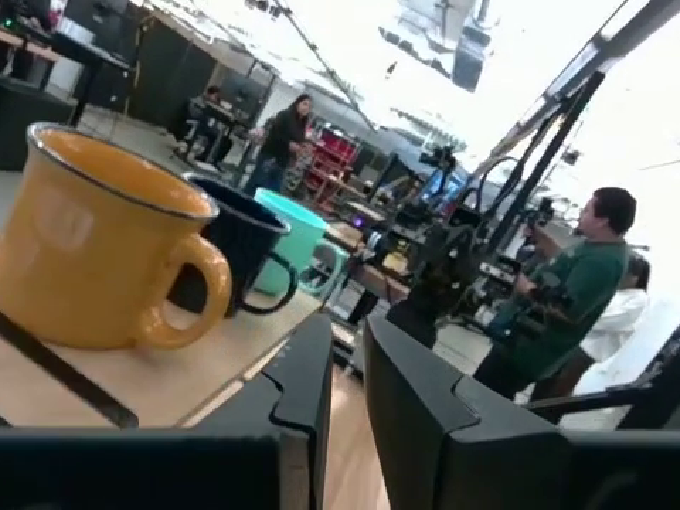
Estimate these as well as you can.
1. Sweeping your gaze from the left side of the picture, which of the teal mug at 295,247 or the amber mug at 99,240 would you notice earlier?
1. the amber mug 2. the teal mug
1
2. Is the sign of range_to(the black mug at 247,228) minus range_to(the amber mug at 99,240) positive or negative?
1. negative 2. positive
2
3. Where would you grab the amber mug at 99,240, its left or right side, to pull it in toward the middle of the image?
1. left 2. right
2
